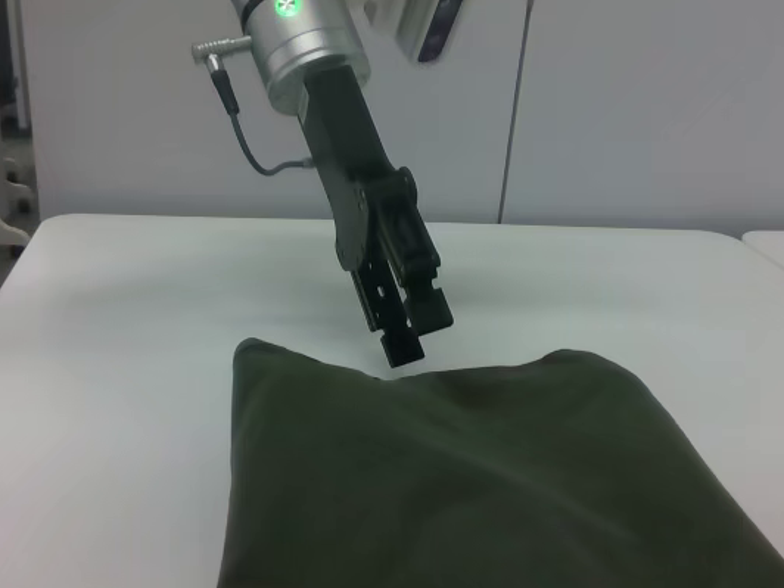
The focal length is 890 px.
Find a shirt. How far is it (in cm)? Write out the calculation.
Pixel: (487, 512)
Edge pixels: (230, 499), (731, 499)
Span in pixels = 731 - 230 = 501 px
Real span ≈ 22.0 cm
Distance from the camera = focal length × real span / span in pixels = 890 × 22.0 / 501 = 39.1 cm
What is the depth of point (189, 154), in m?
0.744
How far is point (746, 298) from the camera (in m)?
0.665
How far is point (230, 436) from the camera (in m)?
0.429
